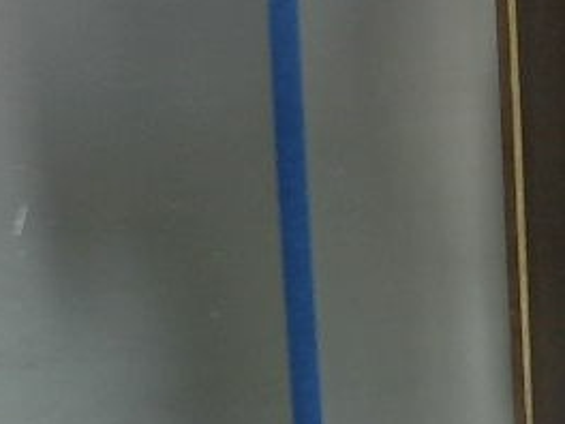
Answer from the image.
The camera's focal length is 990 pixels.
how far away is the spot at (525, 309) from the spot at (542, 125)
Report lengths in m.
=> My estimate is 0.063m.
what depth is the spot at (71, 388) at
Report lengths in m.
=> About 0.315m.
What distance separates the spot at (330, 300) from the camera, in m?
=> That's 0.330m.
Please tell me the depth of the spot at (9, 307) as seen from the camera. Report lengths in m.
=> Depth: 0.312m.
